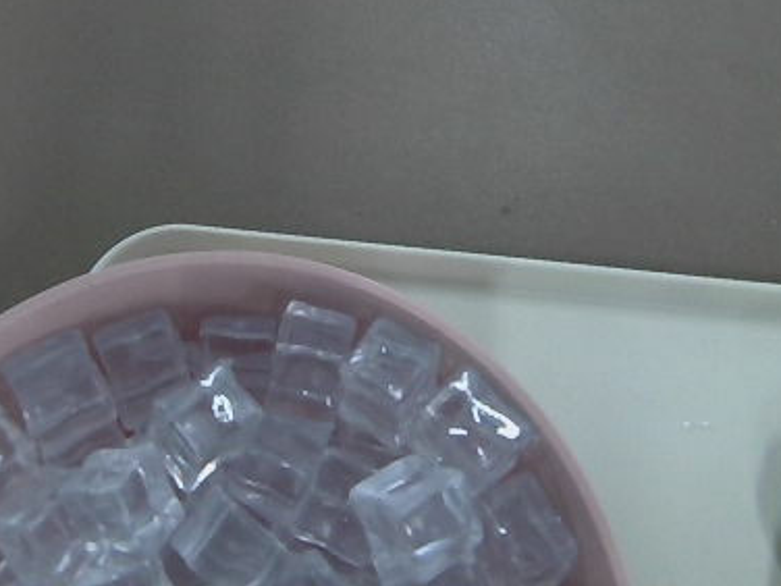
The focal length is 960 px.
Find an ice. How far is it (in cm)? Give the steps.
Position in the image: (466, 427)
Edges: (433, 397), (506, 471)
Apparent size = sqrt((506 - 433)^2 + (471 - 397)^2) = 104 px
Real size ≈ 2.5 cm
Distance = focal length * real size / apparent size = 960 * 2.5 / 104 = 23.1 cm
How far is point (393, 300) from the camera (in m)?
0.249
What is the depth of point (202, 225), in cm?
35.8
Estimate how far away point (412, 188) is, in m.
0.364
